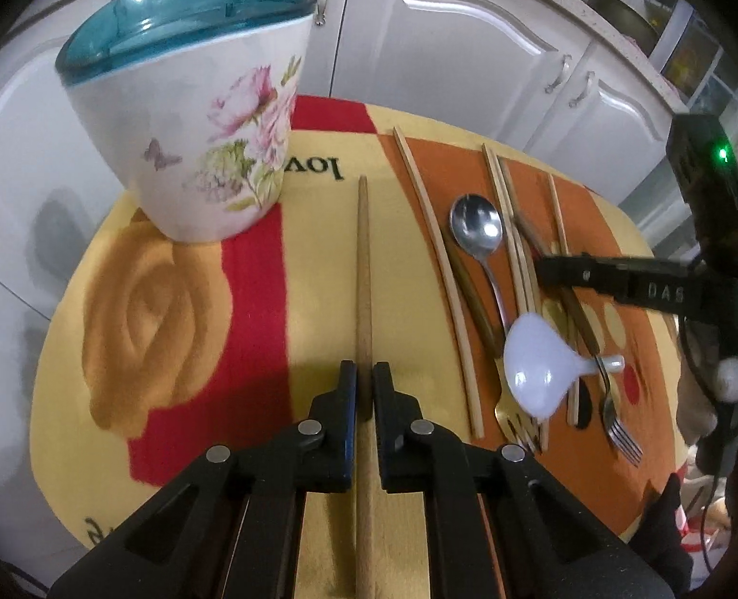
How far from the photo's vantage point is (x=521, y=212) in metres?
0.205

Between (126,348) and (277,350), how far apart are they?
0.273 ft

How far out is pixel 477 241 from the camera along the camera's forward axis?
0.548ft

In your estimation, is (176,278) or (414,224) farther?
(414,224)

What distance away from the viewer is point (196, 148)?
8.6 cm

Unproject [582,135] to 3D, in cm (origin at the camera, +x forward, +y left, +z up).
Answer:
(47.2, -50.2, 38.3)

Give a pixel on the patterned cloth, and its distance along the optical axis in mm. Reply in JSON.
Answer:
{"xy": [184, 324], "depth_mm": 124}

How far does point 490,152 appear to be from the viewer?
0.778 ft

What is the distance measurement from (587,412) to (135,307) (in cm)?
27.8

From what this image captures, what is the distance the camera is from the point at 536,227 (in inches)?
8.11

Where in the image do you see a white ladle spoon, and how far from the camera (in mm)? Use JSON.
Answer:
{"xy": [539, 367], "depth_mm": 120}

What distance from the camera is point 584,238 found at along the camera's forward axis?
0.727 ft

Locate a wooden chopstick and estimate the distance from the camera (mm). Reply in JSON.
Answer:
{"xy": [364, 276], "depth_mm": 154}

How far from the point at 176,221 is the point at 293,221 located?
6.7 cm

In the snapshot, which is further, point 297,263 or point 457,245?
point 457,245

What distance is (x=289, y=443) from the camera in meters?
0.069

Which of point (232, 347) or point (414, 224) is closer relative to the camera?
point (232, 347)

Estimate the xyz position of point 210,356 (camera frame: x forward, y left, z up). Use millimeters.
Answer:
(120, 73, -26)

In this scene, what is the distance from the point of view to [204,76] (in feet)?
0.201

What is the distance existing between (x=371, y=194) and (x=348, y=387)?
0.425ft
